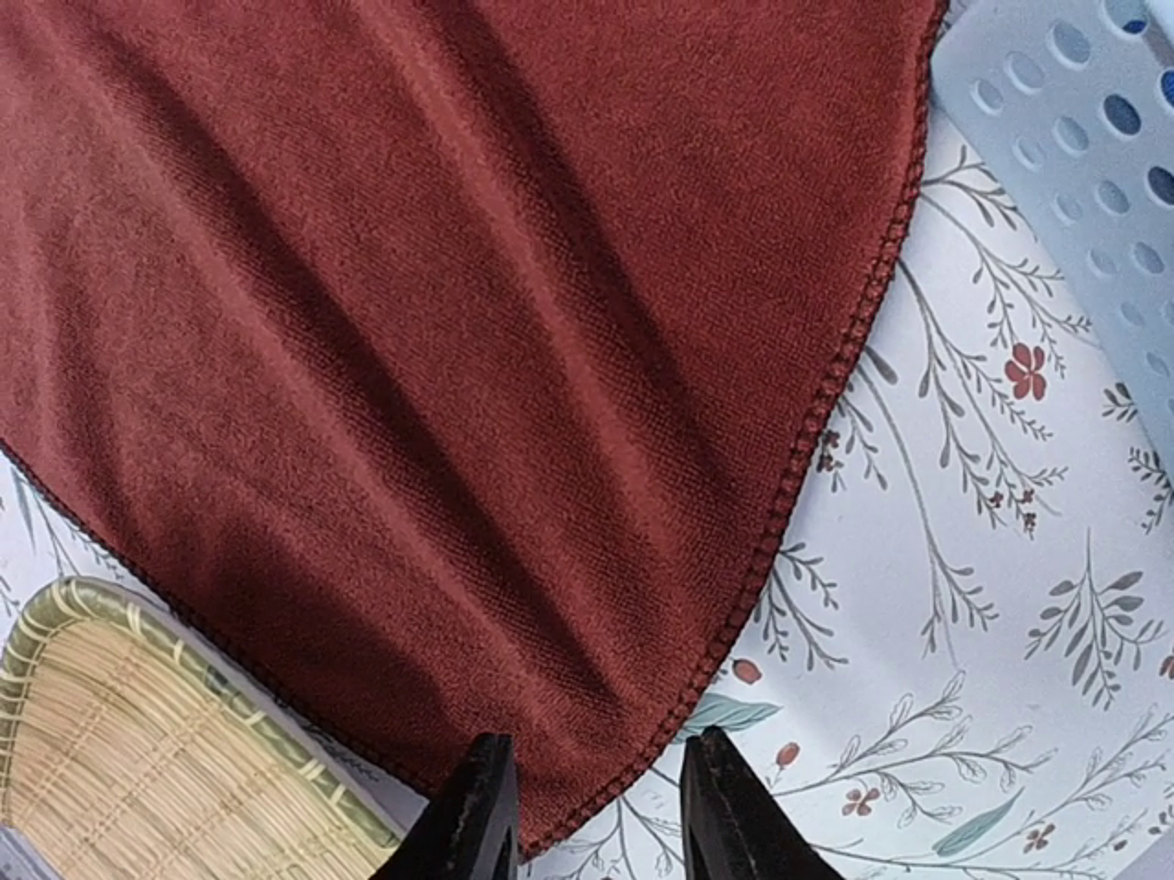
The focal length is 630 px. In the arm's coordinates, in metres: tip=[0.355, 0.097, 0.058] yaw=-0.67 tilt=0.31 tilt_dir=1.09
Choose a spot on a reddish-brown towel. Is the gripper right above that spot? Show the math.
Reddish-brown towel: pixel (433, 329)
Where the gripper would land: (608, 631)
Error right in the image ~ -0.037 m
Error up in the image ~ 0.070 m
Image right, in the arm's axes = (cos(yaw), sin(yaw)) = (cos(-0.67), sin(-0.67)) = (0.784, -0.621)
Image up, in the arm's axes = (-sin(yaw), cos(yaw)) = (0.621, 0.784)
Move = error right * image right + error up * image up = -0.037 * (0.784, -0.621) + 0.070 * (0.621, 0.784) = (0.014, 0.078) m
Goal = tip + move = (0.355, 0.097) + (0.014, 0.078) = (0.369, 0.175) m
Distance to move = sqrt(0.014**2 + 0.078**2) = 0.079 m
Lined up (within 0.02 m)? 0.079 >= 0.02, so no
